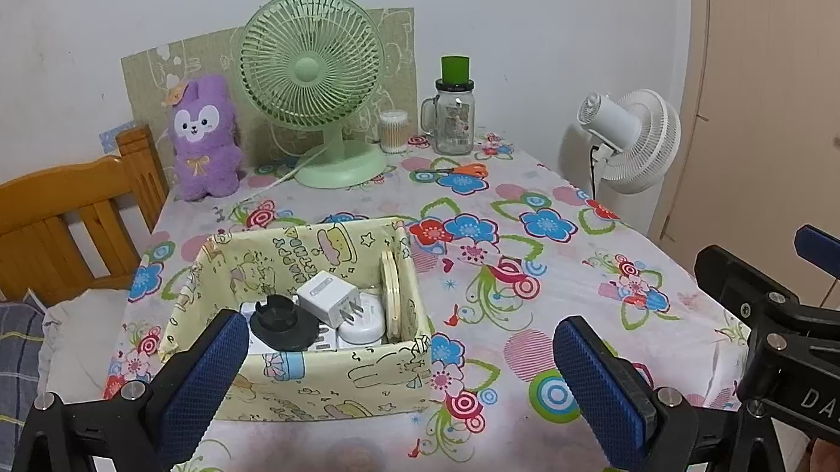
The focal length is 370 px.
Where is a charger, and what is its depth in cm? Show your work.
Location: (329, 297)
Edge pixels: (305, 282), (354, 314)
Size in the image = √((354 − 305)² + (314 − 282)²) = 59 px
Physical size ≈ 5.5 cm
Distance from the camera = focal length × physical size ÷ size in the image = 370 × 5.5 ÷ 59 = 34.5 cm
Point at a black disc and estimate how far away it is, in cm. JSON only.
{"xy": [283, 319], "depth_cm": 30.4}
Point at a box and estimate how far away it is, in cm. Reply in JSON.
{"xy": [299, 379], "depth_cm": 21.8}
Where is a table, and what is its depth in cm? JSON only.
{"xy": [515, 466], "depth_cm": 22.0}
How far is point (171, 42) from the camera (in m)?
0.545
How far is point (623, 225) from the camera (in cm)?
47.5
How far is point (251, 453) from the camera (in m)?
0.234
